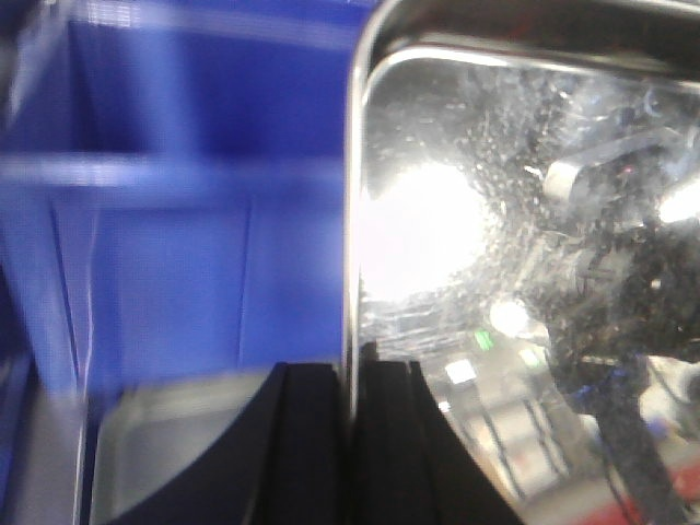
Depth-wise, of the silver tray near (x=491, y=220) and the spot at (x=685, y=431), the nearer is the silver tray near (x=491, y=220).
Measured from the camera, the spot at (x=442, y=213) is 6.2 inches away.
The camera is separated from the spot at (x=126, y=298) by 12.4 inches.
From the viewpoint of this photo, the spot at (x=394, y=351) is 6.1 inches away.
